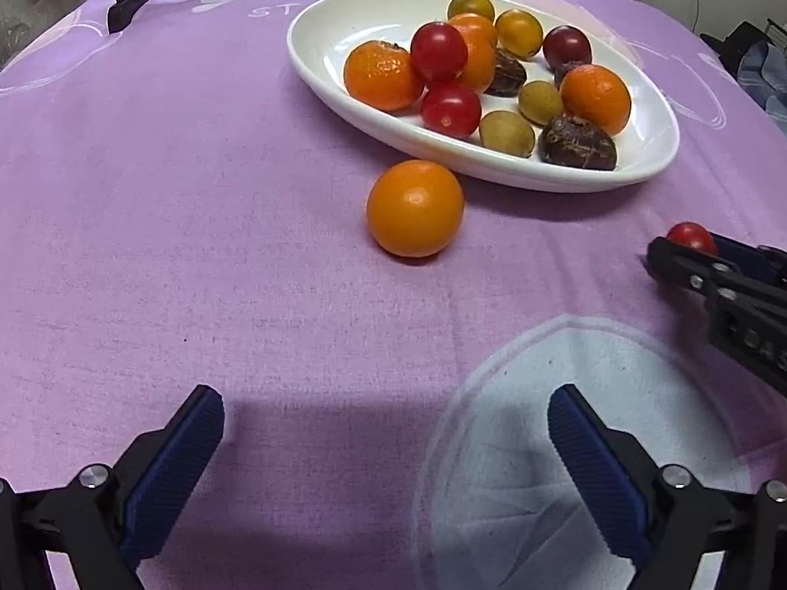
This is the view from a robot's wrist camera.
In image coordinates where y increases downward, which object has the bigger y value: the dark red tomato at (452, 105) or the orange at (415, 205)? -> the orange
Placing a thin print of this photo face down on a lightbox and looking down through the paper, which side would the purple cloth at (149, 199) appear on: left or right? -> right
